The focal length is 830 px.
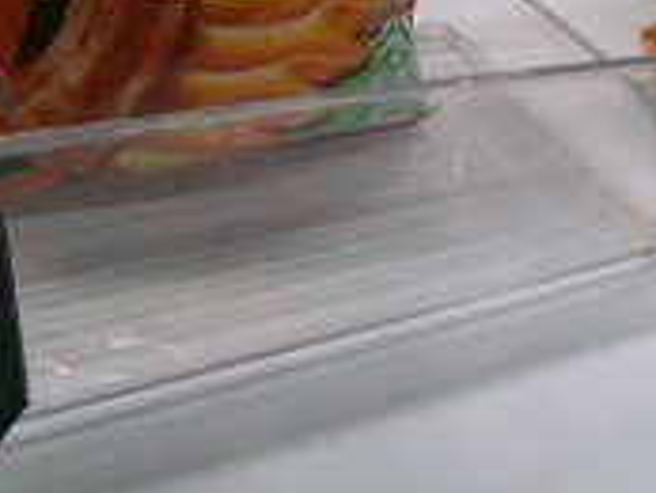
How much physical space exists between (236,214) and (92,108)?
0.181 ft

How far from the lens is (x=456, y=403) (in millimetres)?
215

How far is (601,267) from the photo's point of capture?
263 millimetres

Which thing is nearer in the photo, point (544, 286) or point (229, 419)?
point (229, 419)

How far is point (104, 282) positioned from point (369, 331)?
7.5 cm

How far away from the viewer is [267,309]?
0.230 metres

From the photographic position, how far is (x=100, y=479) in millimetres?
187

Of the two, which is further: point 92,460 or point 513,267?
point 513,267

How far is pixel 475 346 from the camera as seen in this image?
23.0cm

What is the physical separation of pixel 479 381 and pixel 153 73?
12.2 cm

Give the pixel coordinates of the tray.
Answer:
(601, 73)

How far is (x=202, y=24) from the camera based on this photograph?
229 millimetres

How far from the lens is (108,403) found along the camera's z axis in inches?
7.95

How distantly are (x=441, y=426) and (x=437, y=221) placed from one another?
7.9 centimetres

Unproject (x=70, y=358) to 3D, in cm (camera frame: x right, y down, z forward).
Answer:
(-6.5, 2.8, 20.9)

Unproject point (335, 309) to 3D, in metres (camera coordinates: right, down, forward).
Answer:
(0.002, 0.018, 0.234)

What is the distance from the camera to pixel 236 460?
0.195 m
